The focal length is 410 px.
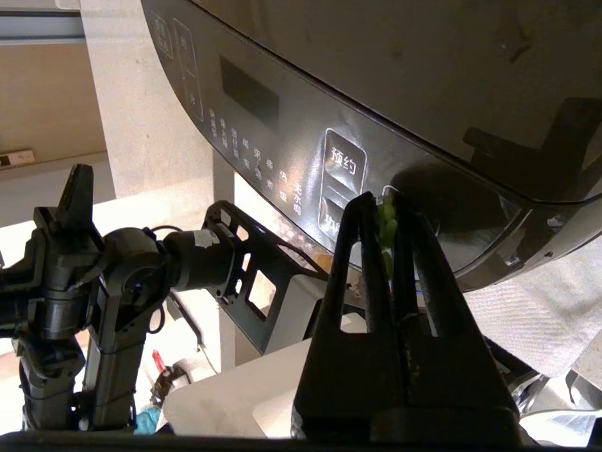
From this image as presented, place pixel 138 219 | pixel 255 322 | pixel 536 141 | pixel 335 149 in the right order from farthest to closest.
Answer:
pixel 138 219 > pixel 255 322 > pixel 335 149 > pixel 536 141

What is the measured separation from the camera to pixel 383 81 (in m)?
0.11

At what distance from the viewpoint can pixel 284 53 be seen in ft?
0.46

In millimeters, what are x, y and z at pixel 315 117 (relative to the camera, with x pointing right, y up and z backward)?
(5, 36, -139)

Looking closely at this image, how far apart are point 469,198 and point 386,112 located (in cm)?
3.3

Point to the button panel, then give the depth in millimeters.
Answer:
[343, 181], 141 millimeters

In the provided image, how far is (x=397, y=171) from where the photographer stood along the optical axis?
11.8cm

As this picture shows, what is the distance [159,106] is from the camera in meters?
0.79

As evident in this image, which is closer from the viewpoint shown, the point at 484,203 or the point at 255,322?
the point at 484,203

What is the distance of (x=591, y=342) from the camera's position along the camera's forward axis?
277mm

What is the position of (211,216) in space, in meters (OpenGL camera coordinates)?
(-0.132, 0.014, -0.643)

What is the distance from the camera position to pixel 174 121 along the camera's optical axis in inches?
30.04

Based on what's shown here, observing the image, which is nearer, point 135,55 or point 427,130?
point 427,130

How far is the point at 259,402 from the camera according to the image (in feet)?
1.02

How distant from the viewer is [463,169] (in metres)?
0.10

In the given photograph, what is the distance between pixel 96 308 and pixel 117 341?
5.7 centimetres

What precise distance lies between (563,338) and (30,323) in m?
0.55
